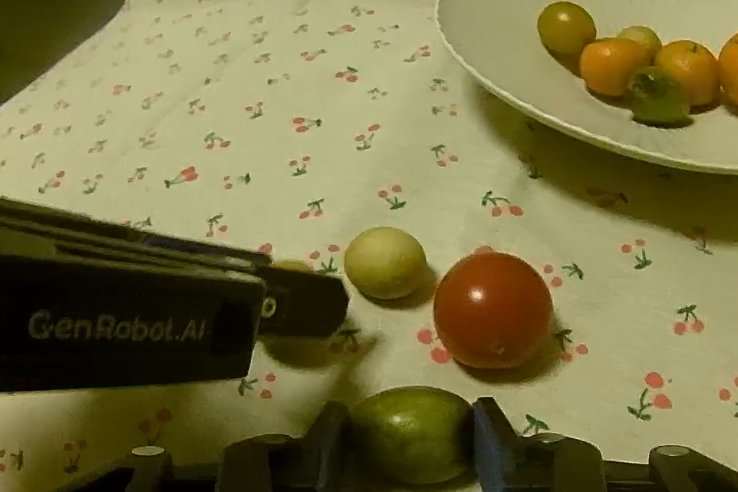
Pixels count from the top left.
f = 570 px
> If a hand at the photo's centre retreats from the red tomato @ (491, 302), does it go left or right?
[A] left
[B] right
A
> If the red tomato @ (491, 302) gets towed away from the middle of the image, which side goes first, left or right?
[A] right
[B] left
A
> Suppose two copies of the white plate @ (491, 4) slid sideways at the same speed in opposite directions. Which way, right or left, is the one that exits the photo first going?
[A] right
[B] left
A
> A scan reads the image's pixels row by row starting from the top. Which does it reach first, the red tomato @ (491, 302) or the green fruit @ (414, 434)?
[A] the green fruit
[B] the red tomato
B
